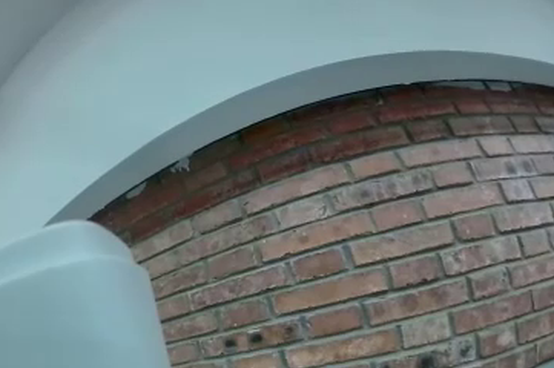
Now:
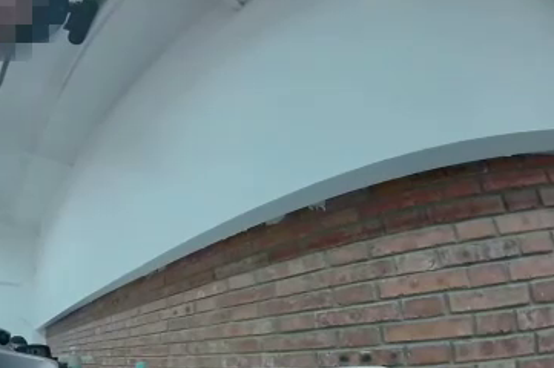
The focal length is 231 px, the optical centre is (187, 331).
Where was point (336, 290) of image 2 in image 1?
[210, 261]
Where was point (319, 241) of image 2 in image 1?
[185, 206]
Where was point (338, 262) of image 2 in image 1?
[208, 228]
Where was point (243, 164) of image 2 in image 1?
[91, 132]
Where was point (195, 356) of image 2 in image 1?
hidden
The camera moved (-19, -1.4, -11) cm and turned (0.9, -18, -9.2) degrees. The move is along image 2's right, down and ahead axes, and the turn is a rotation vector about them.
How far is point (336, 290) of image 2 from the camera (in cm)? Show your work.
Same point in image 1: (210, 261)
Lens distortion: too large to triangulate
Estimated depth ≈ 58.8 cm
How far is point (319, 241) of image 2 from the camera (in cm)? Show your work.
Same point in image 1: (185, 206)
Lens distortion: too large to triangulate
Estimated depth ≈ 61.7 cm
